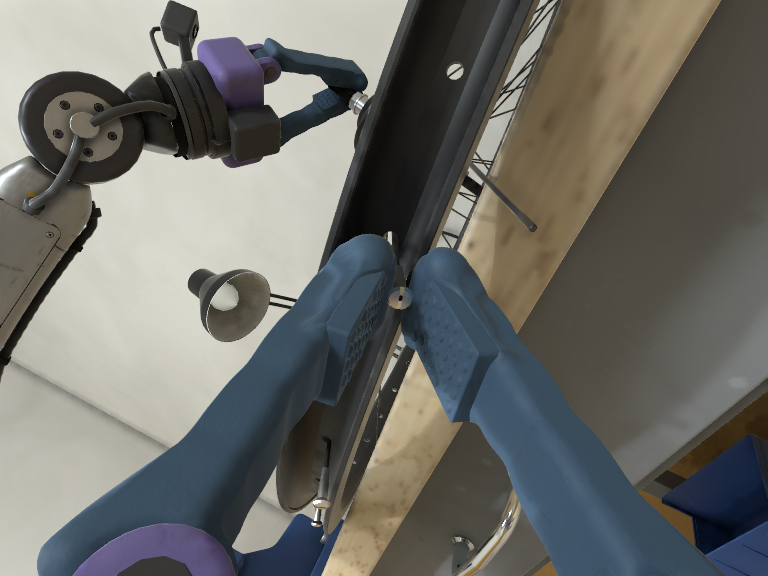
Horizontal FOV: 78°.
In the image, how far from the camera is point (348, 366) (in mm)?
102

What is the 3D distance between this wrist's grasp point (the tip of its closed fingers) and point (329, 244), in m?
0.03

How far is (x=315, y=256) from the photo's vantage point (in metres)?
1.09

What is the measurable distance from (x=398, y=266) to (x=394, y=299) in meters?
0.01

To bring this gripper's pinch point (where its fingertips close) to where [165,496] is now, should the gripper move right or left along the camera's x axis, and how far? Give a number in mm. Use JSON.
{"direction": "left", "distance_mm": 32}

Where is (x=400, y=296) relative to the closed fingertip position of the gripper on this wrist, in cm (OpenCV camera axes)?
(0.0, 0.3, -0.6)

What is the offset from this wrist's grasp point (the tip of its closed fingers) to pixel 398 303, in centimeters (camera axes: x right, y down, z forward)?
(0.0, 0.5, -0.8)

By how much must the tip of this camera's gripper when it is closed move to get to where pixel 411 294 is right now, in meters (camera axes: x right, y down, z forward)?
(0.003, 0.003, -0.010)

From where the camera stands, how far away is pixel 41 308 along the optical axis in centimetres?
174.6

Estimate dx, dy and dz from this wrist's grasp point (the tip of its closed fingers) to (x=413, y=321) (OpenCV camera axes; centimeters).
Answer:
(0.4, 1.0, -0.7)

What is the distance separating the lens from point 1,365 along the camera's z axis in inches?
12.82

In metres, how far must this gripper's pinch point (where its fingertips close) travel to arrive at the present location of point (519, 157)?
0.07

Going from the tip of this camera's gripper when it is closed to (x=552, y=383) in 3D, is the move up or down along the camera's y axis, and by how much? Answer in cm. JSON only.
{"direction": "down", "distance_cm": 2.1}

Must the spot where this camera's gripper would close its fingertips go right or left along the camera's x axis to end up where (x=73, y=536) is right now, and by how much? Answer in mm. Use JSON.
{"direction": "left", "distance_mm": 40}

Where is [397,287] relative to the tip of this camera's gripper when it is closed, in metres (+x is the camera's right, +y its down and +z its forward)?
(0.000, 0.001, -0.011)

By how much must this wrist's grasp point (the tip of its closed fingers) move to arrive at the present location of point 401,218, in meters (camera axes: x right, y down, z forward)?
(0.002, -0.021, 0.016)

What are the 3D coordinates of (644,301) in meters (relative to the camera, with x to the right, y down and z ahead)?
(0.128, 0.007, 0.232)

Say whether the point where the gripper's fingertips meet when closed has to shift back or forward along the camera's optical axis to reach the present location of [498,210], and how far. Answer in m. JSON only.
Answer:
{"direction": "forward", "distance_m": 0.039}
